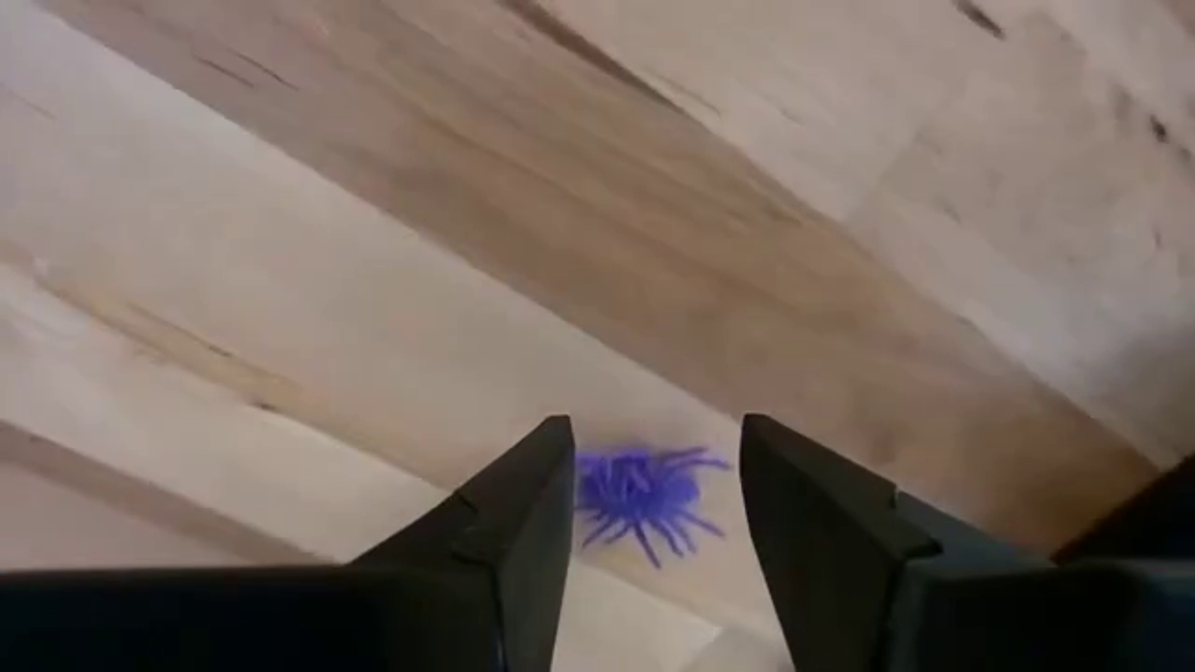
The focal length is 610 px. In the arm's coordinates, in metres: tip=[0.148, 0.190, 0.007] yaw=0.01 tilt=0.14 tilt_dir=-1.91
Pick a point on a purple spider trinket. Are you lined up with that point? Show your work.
Purple spider trinket: at (643, 495)
Going straight down, the gripper lands at: (665, 394)
Error right in the image ≈ -0.004 m
Error up in the image ≈ -0.026 m
Image right, in the arm's axes = (cos(yaw), sin(yaw)) = (cos(0.01), sin(0.01)) = (1.000, 0.010)
Image up, in the arm's axes = (-sin(yaw), cos(yaw)) = (-0.010, 1.000)
Move = error right × image right + error up × image up = -0.004 × (1.000, 0.010) + (-0.026) × (-0.010, 1.000) = (-0.004, -0.026) m
New position = tip + move = (0.148, 0.190) + (-0.004, -0.026) = (0.144, 0.164) m
Distance to move = √((-0.004)² + (-0.026)²) = 0.026 m
Lined up (within 0.02 m)? 0.026 ≥ 0.02, so no
